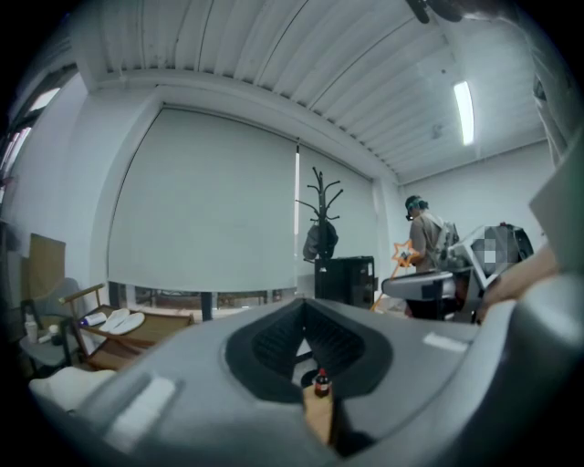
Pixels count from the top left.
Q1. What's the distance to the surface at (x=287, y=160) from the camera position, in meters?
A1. About 1.519 m

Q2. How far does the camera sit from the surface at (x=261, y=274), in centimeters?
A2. About 118.4 cm

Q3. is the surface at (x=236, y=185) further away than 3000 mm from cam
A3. Nope

